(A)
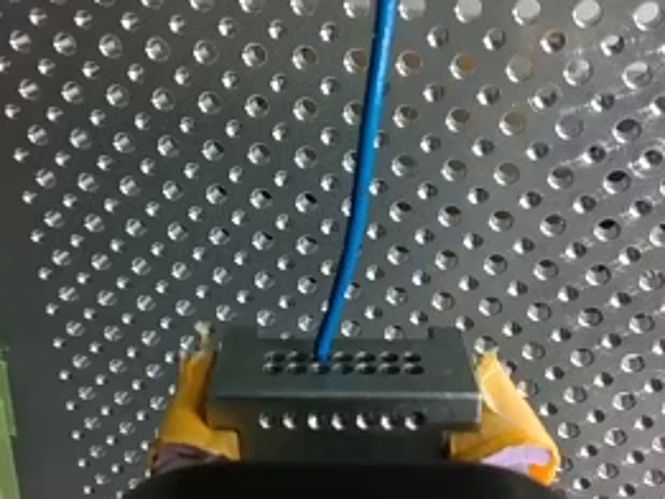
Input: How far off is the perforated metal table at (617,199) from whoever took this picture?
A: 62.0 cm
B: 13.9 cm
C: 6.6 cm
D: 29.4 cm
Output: D
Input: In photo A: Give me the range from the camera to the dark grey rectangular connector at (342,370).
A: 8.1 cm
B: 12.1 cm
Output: B
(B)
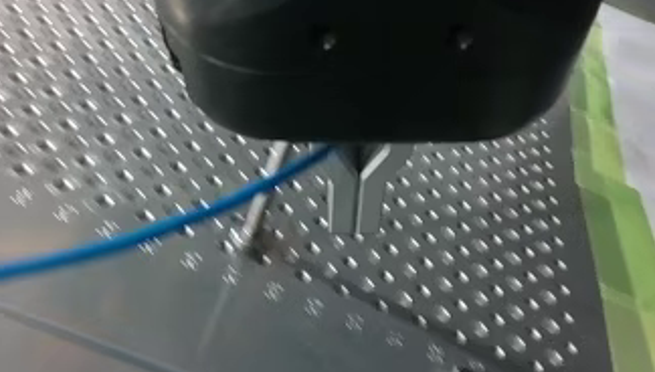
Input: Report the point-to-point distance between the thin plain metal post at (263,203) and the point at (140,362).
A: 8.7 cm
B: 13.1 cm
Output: A
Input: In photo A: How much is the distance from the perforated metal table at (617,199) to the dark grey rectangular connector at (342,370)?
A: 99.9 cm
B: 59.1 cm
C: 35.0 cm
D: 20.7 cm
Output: D
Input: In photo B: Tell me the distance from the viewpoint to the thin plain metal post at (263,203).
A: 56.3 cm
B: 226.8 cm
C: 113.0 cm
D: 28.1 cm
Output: D
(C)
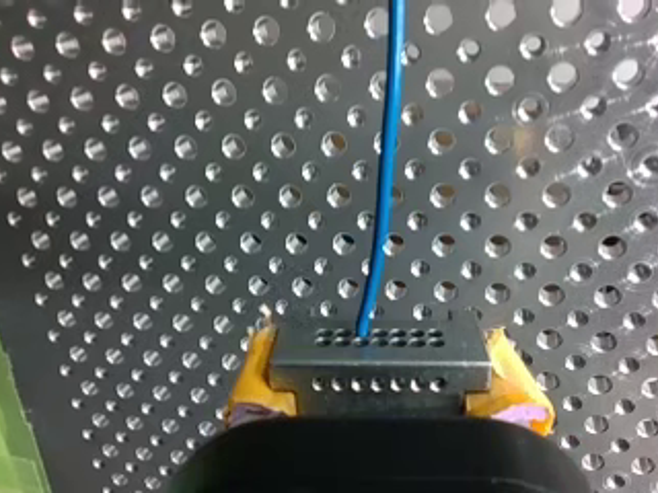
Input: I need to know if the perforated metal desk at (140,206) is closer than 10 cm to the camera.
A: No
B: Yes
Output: A
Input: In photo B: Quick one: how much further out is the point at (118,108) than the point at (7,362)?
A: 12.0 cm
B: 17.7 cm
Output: A
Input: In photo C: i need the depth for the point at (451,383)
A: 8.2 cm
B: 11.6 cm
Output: B
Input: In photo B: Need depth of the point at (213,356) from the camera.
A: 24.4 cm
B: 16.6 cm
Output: A
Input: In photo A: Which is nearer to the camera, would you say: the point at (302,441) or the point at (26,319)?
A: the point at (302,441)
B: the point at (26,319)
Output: A
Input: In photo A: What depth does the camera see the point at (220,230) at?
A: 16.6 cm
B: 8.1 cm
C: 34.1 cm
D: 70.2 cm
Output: C
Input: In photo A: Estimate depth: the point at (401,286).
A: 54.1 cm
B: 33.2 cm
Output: B
